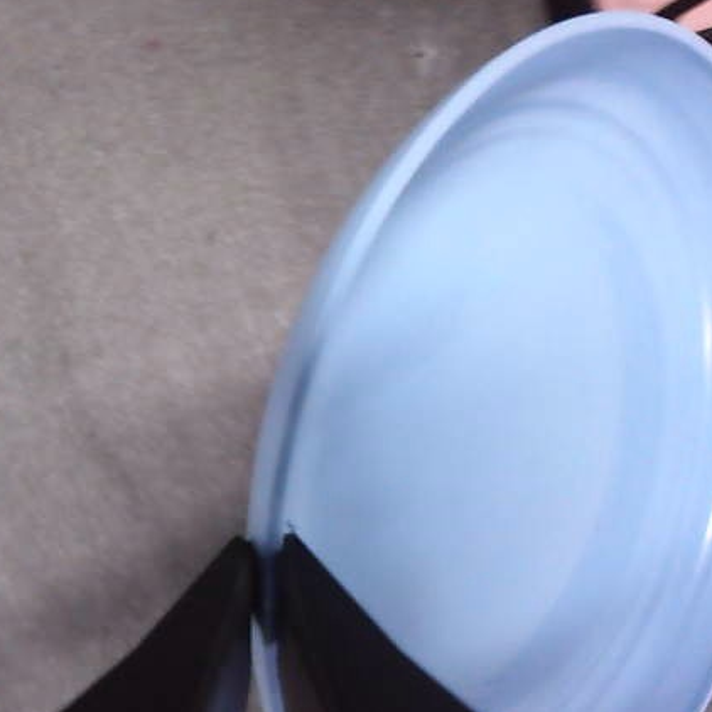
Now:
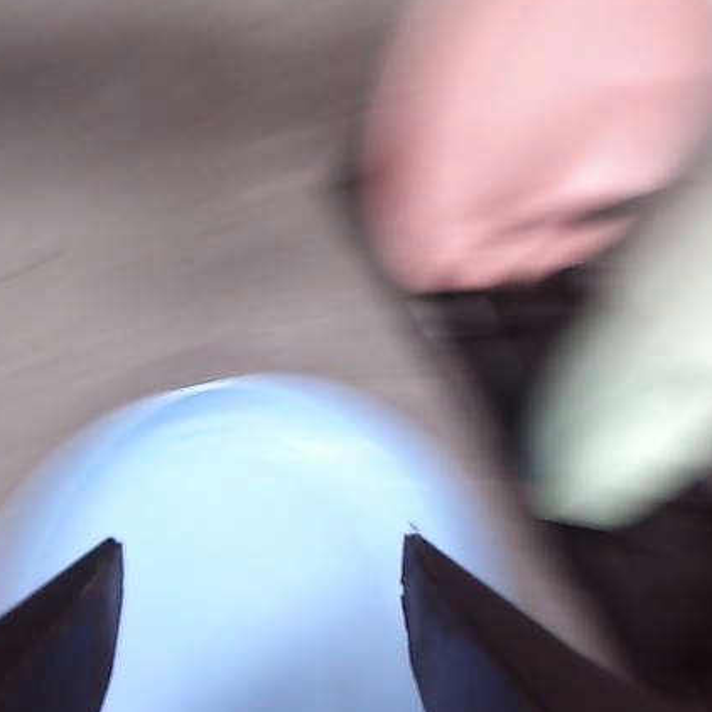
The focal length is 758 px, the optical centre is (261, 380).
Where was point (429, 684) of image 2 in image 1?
on the gripper
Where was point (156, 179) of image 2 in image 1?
out of view
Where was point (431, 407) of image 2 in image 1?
hidden
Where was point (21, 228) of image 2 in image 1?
out of view
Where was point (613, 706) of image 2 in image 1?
on the gripper
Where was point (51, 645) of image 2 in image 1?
on the gripper
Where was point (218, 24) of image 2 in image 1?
out of view
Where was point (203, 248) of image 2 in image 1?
out of view
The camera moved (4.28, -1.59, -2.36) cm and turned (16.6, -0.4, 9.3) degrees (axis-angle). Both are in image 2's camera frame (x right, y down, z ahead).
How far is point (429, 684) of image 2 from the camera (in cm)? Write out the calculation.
Match in image 1: it moves with the camera, so can't triangulate
Depth ~ 10.7 cm
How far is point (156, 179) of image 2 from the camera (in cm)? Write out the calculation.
Match in image 1: out of view, so can't triangulate
Depth ~ 35.5 cm
